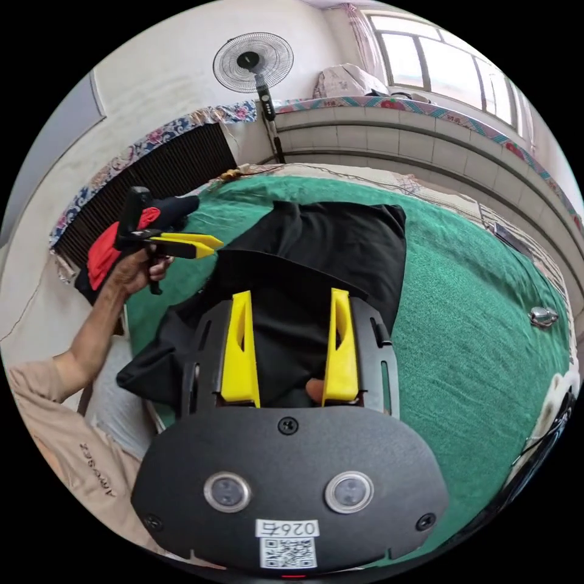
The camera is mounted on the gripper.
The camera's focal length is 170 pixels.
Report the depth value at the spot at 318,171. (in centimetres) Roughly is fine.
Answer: Around 61 cm.
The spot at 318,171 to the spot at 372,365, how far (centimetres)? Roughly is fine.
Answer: Best guess: 78 cm.
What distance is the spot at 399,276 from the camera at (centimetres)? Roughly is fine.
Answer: It's 25 cm away.
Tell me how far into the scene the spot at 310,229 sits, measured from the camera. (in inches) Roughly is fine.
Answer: Roughly 14 in from the viewpoint.
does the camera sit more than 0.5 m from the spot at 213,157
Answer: yes
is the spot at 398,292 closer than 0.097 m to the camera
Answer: no
